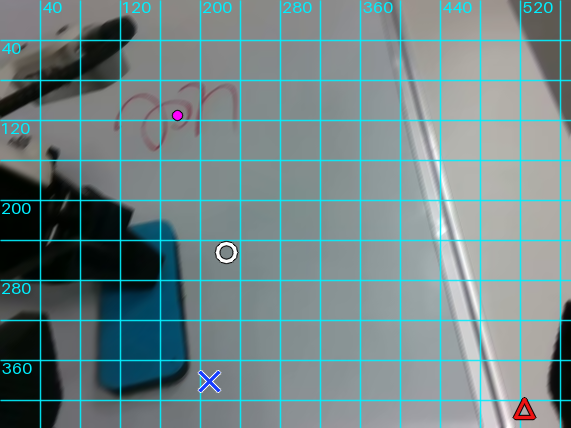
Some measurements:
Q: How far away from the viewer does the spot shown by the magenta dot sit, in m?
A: 0.465 metres
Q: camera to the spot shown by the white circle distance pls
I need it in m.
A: 0.401 metres
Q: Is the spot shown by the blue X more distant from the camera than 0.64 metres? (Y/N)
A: N
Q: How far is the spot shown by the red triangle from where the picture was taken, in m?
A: 0.331 metres
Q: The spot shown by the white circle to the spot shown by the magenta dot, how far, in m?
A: 0.150 metres
